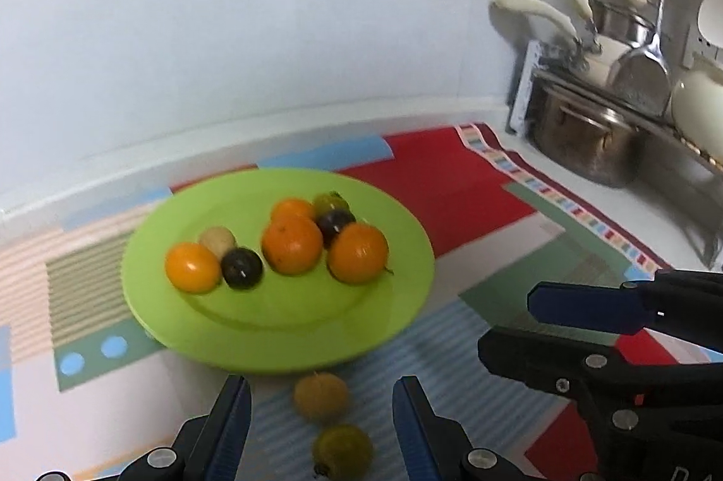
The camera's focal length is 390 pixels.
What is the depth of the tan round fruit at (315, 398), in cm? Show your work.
Real span ≈ 2.7 cm
Edges: (293, 398), (349, 398)
Span in pixels = 349 - 293 = 56 px
Depth = focal length × real span / span in pixels = 390 × 2.7 / 56 = 18.8 cm
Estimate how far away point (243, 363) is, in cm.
19.5
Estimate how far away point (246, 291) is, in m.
0.252
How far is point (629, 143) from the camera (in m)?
0.396
